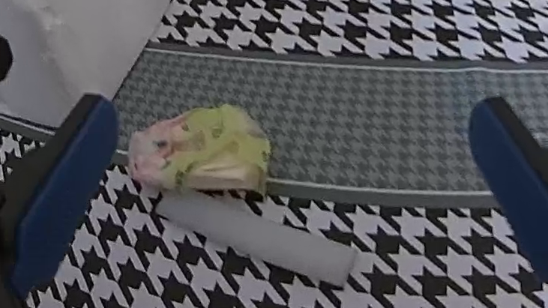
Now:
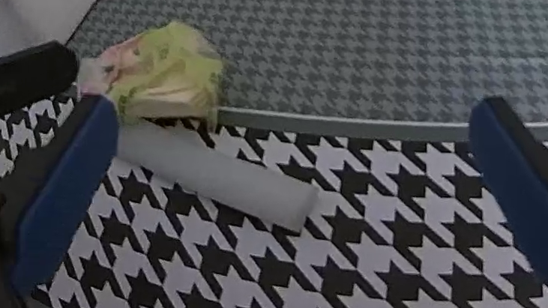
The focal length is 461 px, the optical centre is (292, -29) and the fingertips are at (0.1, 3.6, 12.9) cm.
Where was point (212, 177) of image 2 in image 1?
[262, 241]
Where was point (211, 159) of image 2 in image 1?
[260, 226]
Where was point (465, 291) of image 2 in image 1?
out of view
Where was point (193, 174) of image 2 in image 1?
[245, 239]
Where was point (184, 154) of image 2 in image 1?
[235, 221]
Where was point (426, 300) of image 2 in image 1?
out of view
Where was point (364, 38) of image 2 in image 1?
[388, 116]
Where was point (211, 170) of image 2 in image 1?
[261, 235]
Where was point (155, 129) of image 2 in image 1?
[206, 199]
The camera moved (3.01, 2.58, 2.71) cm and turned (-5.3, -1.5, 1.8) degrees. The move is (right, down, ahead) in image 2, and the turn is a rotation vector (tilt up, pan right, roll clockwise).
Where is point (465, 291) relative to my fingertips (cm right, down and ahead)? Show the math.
Match in image 1: out of view, so can't triangulate
Depth by eye ≈ 13.1 cm
Right of the camera ≈ 6.4 cm
Down from the camera ≈ 11.9 cm
Offset = (right, down, depth) - fingertips = (6.4, 11.9, 13.1) - (0.1, 3.6, 12.9) = (6.3, 8.3, 0.2) cm
Between the fingers? no
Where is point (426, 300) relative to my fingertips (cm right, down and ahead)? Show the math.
Match in image 1: out of view, so can't triangulate
Depth by eye ≈ 13.1 cm
Right of the camera ≈ 4.9 cm
Down from the camera ≈ 12.0 cm
Offset = (right, down, depth) - fingertips = (4.9, 12.0, 13.1) - (0.1, 3.6, 12.9) = (4.8, 8.4, 0.2) cm
Between the fingers? no
